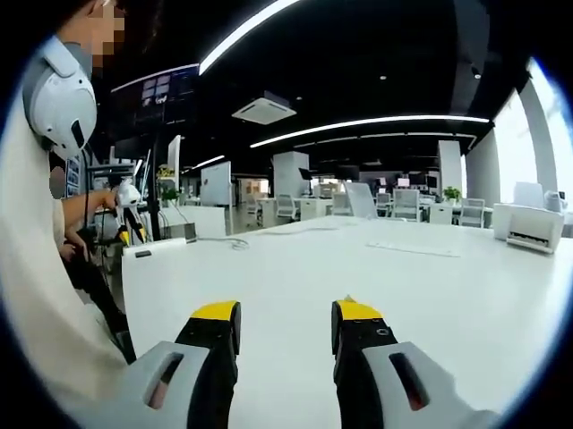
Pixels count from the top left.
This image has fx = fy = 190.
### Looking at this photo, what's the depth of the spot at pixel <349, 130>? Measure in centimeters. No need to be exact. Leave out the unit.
432

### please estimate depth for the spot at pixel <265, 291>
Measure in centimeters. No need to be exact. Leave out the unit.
28

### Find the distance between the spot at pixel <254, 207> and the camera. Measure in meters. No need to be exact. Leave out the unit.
4.95

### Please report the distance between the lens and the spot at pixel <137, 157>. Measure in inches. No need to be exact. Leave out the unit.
40

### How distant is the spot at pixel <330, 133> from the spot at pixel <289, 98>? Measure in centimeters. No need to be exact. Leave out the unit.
187

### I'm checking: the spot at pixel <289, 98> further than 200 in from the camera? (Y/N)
N

